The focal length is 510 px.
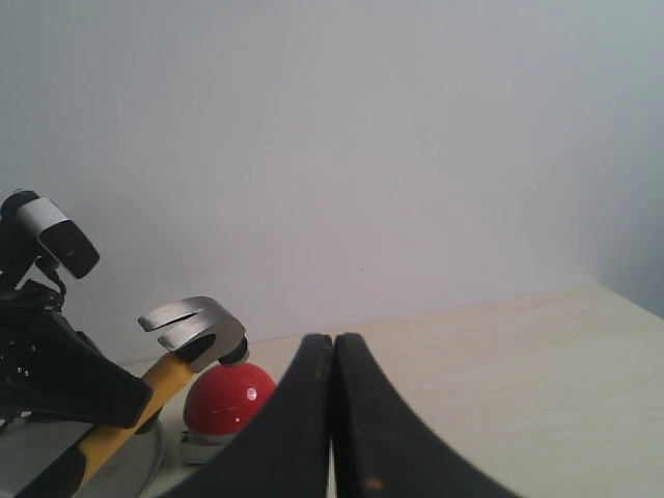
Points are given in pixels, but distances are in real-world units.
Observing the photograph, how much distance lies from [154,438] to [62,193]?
0.30 meters

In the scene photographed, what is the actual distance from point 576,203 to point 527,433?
33.8 centimetres

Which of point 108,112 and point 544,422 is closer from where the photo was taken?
point 544,422

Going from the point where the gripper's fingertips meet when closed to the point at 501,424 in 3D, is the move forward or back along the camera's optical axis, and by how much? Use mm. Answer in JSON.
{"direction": "forward", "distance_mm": 351}

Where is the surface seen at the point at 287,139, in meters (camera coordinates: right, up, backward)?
(-0.051, 0.107, -0.611)

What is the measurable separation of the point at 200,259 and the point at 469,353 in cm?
34.8

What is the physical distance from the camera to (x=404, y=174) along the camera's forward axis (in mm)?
639

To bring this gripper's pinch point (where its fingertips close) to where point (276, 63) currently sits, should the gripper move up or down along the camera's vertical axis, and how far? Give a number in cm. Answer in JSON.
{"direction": "up", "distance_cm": 21.9}

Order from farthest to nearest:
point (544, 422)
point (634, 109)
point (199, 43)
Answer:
1. point (634, 109)
2. point (199, 43)
3. point (544, 422)

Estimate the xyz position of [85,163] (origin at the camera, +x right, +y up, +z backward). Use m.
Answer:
(-0.285, 0.077, -0.600)

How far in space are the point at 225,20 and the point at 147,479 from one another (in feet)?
1.52

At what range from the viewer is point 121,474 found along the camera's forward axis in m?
0.48

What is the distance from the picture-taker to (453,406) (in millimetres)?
506

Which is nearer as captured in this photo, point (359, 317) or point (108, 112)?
point (108, 112)

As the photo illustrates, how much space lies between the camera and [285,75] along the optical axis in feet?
1.92

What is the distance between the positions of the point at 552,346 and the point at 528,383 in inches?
3.37

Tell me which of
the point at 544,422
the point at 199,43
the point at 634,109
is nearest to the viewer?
the point at 544,422

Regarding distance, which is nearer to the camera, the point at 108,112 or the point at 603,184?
the point at 108,112

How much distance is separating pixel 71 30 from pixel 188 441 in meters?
0.44

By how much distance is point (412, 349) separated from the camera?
0.62 meters

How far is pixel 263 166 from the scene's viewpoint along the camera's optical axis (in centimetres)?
61.9

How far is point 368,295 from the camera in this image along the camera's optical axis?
0.69 m

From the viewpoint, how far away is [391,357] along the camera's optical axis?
611mm

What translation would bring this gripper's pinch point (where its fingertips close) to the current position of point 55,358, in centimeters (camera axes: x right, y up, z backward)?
(-12.7, -2.8, -12.0)

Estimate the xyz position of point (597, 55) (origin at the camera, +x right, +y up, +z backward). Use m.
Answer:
(0.315, 0.205, -0.610)

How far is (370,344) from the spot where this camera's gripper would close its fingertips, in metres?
0.54

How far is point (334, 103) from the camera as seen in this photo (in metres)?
0.60
